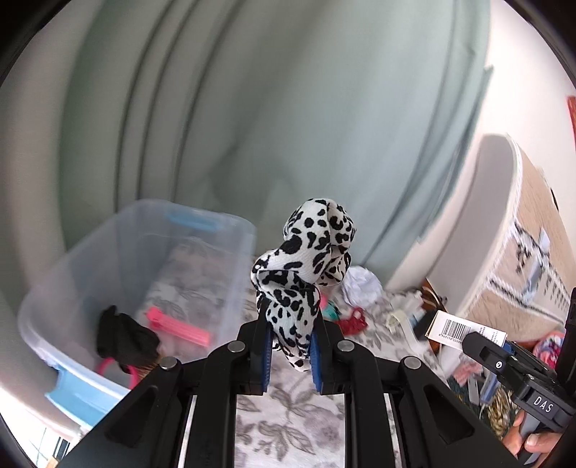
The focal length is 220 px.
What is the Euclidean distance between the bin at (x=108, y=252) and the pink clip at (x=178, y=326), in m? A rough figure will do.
The distance from the bin at (x=108, y=252) to the pink clip at (x=178, y=326) is 0.15 metres.
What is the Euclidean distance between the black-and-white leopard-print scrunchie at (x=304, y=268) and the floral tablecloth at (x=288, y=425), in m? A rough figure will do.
The distance from the black-and-white leopard-print scrunchie at (x=304, y=268) to the floral tablecloth at (x=288, y=425) is 0.27 metres.
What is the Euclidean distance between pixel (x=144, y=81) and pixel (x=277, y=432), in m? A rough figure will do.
The distance from pixel (x=144, y=81) to pixel (x=277, y=432) is 0.53 metres.
